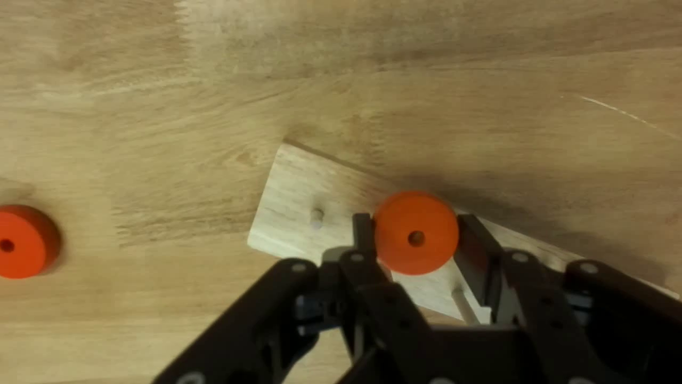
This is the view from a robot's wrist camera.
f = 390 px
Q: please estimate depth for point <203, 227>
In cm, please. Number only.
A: 19.8
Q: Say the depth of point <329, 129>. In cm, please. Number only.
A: 18.5
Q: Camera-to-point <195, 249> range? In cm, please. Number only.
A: 20.1
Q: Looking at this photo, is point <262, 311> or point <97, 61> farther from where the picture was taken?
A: point <97, 61>
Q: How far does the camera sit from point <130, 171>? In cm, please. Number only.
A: 18.9
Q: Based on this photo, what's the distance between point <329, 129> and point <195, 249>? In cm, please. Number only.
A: 9.3
